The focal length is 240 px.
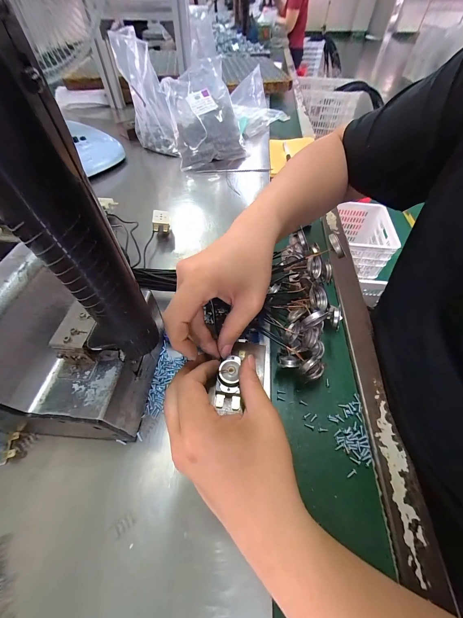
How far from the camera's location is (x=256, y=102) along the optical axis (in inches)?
29.26

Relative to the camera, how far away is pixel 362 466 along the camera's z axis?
23.3 centimetres

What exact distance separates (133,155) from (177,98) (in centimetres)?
17.9

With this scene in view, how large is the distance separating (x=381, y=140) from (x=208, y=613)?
44.9 cm

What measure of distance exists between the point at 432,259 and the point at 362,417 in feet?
0.62

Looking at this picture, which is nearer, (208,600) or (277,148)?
(208,600)

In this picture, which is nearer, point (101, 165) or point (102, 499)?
point (102, 499)

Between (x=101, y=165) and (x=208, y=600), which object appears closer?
(x=208, y=600)

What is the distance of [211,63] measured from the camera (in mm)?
548

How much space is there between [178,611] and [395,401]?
0.27 meters

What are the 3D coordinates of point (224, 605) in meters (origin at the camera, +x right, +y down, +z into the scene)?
(-0.005, 0.205, 0.166)

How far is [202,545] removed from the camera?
0.599 ft

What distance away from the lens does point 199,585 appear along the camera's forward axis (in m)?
0.17

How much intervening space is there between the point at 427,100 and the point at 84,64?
109.1 centimetres

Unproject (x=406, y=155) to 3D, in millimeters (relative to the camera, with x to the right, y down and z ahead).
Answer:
(184, -161, 252)

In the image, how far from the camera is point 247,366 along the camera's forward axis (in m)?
0.23

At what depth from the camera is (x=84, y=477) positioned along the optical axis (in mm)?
211

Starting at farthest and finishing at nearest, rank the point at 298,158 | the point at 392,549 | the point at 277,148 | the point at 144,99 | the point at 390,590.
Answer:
the point at 277,148
the point at 144,99
the point at 298,158
the point at 392,549
the point at 390,590

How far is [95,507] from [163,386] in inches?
4.22

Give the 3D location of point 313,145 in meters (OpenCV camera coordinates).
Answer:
(0.111, -0.221, 0.326)

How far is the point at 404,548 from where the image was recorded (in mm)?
198

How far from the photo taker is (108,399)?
0.575ft

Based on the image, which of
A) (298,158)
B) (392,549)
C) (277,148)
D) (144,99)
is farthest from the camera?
(277,148)
